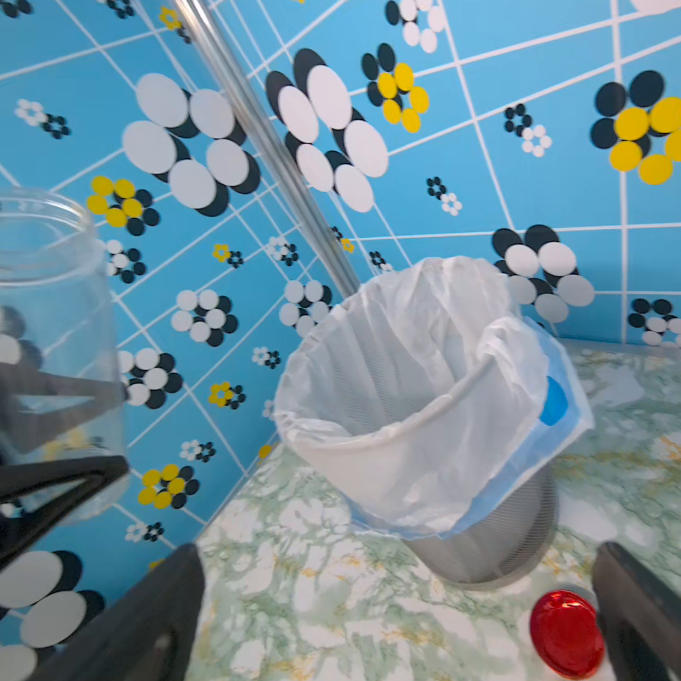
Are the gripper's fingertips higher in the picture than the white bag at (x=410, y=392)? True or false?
false

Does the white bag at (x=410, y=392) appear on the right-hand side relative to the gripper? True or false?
true

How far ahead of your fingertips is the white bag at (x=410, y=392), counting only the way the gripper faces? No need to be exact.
35 cm

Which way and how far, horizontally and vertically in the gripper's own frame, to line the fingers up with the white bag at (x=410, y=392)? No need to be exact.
right: 3 cm, then down: 19 cm

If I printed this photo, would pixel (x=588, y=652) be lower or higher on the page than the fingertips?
lower

